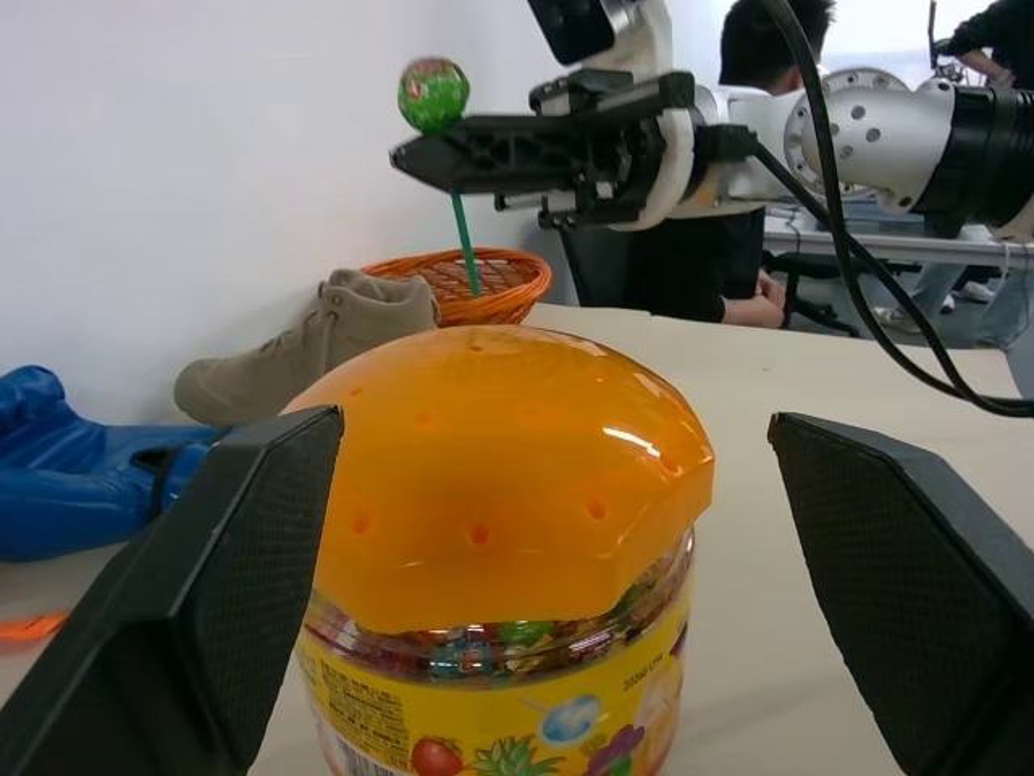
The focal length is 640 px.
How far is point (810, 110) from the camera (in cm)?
25.0
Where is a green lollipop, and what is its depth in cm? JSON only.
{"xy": [432, 88], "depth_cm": 22.3}
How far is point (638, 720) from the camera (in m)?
0.185
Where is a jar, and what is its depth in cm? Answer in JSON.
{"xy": [543, 671], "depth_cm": 15.4}
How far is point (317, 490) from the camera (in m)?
0.091
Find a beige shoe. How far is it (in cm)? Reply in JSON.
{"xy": [361, 311], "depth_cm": 59.1}
